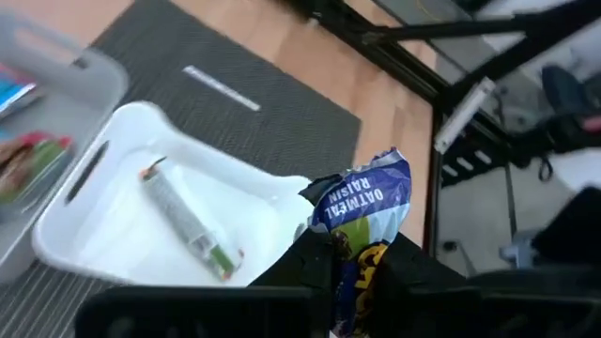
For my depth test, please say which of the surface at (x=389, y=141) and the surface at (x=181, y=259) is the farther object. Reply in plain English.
The surface at (x=389, y=141) is further.
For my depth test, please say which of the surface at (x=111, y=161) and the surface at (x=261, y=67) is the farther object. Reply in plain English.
The surface at (x=261, y=67) is further.
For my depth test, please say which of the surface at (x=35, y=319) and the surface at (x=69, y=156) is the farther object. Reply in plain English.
The surface at (x=69, y=156) is further.
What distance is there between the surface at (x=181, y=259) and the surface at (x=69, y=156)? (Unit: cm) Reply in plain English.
It comes to 13.5 centimetres.
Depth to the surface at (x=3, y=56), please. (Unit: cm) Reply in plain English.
Somewhere near 25.7 centimetres.
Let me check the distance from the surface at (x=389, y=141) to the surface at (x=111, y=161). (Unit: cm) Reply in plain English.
Estimated: 40.6 centimetres.
